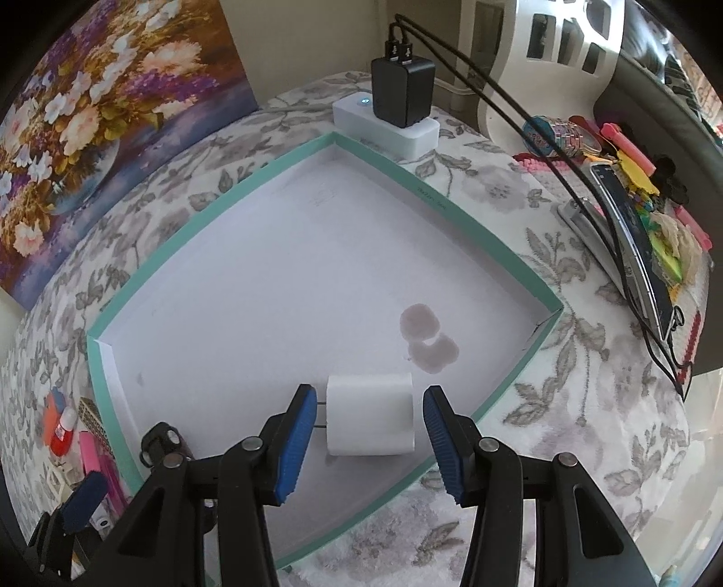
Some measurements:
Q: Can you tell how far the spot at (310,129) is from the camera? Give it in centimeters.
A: roughly 25.8 cm
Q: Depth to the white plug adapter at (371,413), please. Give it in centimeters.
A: roughly 12.5 cm
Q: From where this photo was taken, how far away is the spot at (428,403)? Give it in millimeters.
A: roughly 109 mm
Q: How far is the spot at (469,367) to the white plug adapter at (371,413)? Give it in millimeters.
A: roughly 70 mm
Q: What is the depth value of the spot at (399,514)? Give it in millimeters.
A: roughly 131 mm
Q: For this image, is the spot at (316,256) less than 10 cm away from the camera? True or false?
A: false
